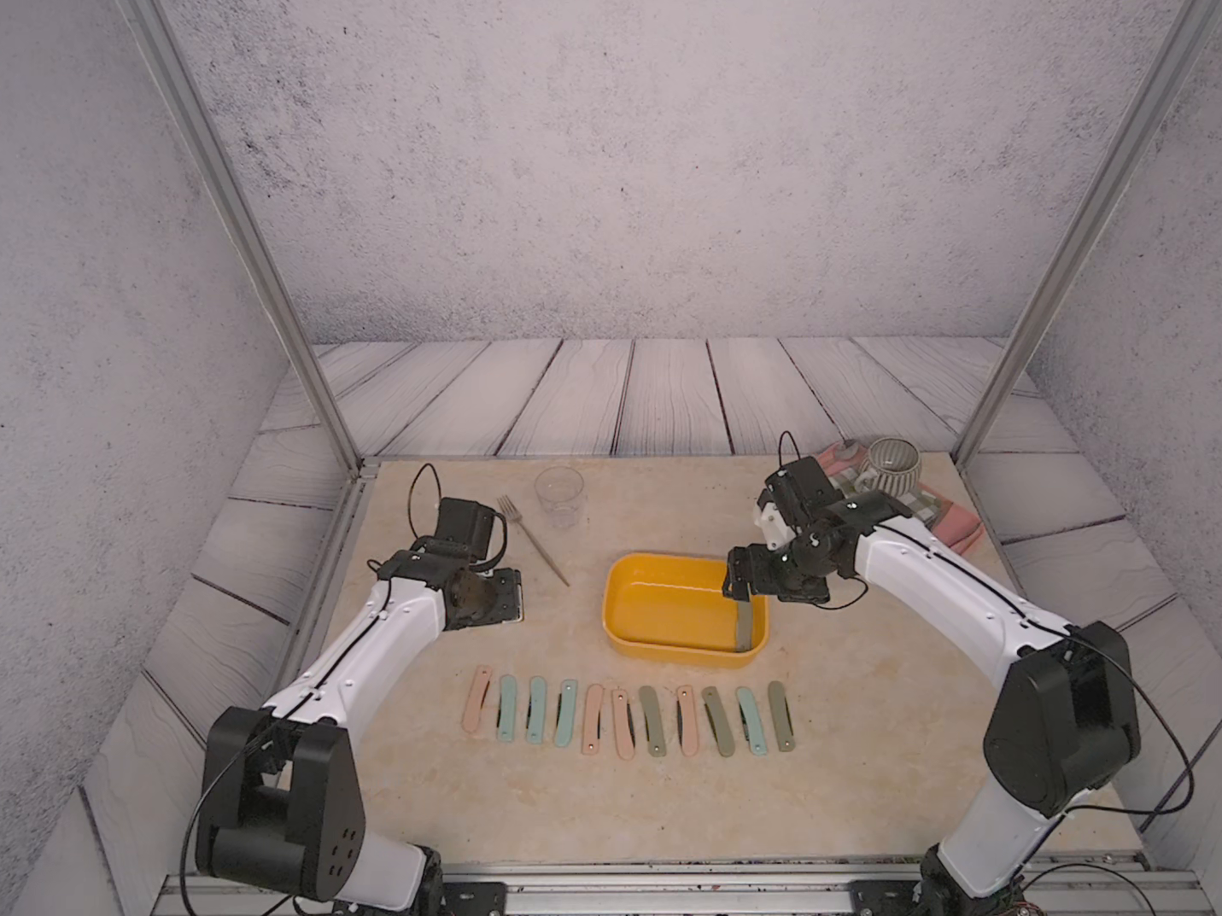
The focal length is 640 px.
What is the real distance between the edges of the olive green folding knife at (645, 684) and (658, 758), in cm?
10.3
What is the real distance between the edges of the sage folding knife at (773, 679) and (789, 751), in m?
0.10
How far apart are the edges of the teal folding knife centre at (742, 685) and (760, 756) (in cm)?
9.5
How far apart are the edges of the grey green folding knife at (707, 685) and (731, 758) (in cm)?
10.1
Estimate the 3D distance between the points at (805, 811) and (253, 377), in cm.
99.1
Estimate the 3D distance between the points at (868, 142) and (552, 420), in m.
0.66
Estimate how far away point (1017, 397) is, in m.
1.11
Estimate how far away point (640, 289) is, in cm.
101.8
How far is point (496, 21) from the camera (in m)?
0.75
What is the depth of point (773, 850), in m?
0.80
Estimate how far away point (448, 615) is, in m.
0.62
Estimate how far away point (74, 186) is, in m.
0.64
